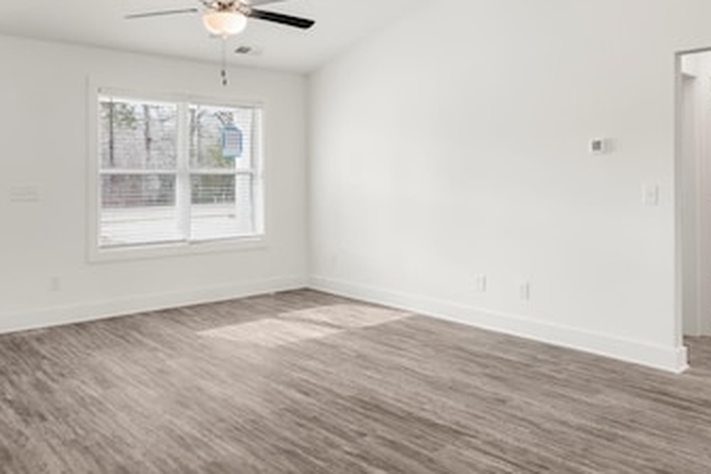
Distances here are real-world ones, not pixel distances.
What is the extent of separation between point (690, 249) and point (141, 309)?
195 inches

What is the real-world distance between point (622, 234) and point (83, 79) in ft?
15.7

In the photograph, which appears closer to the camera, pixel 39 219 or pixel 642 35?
pixel 642 35

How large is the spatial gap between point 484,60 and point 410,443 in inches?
137

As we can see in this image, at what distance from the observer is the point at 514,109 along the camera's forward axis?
204 inches

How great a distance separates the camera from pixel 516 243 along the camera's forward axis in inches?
207

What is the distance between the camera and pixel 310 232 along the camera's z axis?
738 centimetres

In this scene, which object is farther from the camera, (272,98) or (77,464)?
(272,98)

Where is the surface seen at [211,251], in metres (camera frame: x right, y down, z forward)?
(-1.54, 0.14, 6.53)

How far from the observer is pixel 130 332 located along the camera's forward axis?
208 inches

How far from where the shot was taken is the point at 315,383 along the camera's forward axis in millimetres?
4047

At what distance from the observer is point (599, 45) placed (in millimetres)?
4594

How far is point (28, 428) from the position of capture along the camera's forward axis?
3299mm

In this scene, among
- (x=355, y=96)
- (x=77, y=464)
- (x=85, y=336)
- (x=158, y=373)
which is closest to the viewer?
(x=77, y=464)

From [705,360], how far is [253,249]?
173 inches

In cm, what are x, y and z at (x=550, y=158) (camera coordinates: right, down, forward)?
(156, -65, 497)

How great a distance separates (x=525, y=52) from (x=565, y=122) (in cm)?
71

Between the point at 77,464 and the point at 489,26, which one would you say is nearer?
the point at 77,464

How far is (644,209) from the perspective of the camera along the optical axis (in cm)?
447

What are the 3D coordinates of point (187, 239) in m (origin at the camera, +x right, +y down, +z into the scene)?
(-1.76, 0.00, 6.40)

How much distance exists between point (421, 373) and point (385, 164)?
8.69ft

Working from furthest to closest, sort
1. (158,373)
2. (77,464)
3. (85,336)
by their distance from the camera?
(85,336)
(158,373)
(77,464)

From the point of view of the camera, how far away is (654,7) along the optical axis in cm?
427
